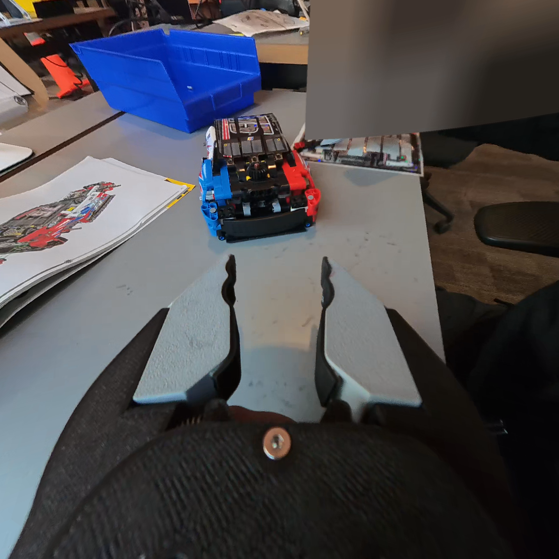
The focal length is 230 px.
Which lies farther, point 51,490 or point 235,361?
point 235,361

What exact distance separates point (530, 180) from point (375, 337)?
2.195 m

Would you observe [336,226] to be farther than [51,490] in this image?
Yes

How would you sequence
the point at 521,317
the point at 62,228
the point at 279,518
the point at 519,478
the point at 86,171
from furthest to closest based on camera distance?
the point at 86,171, the point at 62,228, the point at 521,317, the point at 519,478, the point at 279,518

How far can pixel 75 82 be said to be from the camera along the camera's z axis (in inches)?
88.12

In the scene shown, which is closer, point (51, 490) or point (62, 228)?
point (51, 490)

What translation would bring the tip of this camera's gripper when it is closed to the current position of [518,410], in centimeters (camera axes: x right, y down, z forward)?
(17.6, 11.1, 2.0)

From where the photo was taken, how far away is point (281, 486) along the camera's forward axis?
4.4cm

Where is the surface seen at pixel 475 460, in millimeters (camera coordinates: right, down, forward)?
(42, 39, 51)

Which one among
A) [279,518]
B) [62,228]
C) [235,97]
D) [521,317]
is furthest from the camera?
[235,97]

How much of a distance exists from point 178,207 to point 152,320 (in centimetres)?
24.8

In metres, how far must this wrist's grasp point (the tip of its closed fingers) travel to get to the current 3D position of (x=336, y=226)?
0.139

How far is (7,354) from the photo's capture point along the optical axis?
18.4 cm

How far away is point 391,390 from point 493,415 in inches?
7.98

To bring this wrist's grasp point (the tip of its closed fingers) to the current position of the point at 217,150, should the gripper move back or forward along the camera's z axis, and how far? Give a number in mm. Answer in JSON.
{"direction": "forward", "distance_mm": 95}

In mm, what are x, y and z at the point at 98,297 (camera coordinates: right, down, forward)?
(-166, 17, 215)

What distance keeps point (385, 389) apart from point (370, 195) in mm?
289

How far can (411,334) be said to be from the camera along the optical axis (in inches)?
3.19

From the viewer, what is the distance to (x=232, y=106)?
0.464 m

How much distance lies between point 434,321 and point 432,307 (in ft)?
0.044

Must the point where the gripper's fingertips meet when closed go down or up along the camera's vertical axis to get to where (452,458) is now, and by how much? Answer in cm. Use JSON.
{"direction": "down", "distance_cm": 5.4}

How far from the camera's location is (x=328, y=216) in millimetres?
279

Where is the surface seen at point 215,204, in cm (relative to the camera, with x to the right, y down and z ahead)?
(-6.4, -7.4, 23.1)

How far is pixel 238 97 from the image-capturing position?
0.460 metres

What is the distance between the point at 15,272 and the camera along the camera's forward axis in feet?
0.674

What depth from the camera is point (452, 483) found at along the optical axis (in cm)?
4.6

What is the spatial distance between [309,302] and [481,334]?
0.209 m
